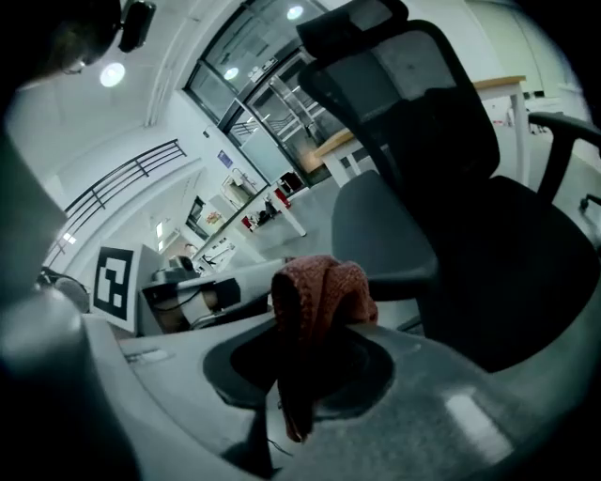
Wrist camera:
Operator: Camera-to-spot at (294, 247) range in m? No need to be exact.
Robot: about 1.8 metres
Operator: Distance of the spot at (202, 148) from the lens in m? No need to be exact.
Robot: about 2.9 metres
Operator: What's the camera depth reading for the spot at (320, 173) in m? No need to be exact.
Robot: about 3.1 metres
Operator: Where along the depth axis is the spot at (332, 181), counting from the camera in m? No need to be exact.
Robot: about 2.7 metres
